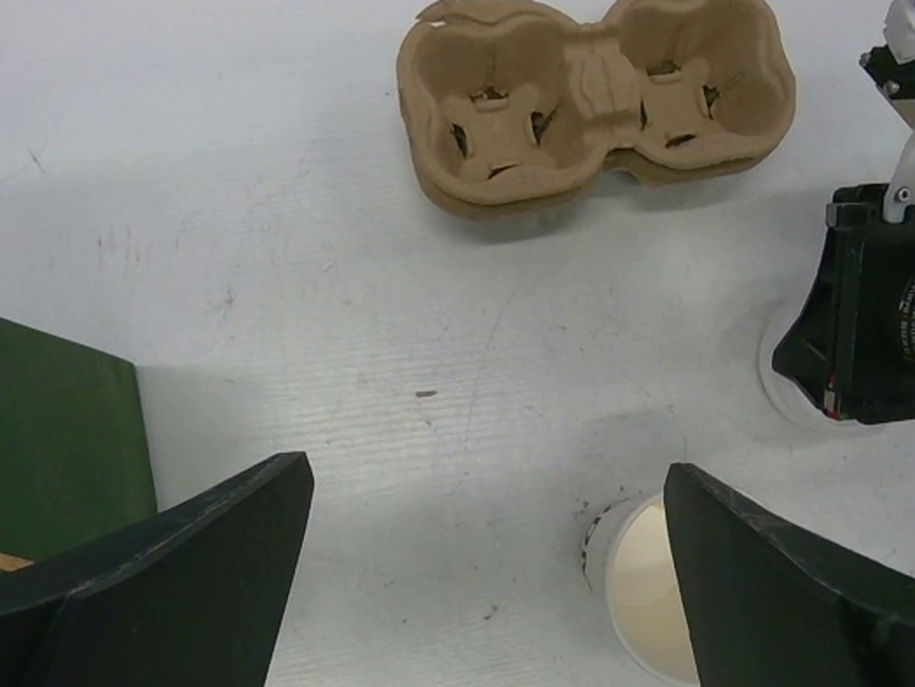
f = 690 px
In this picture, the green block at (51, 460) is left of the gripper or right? left
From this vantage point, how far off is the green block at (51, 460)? approx. 26.6 cm
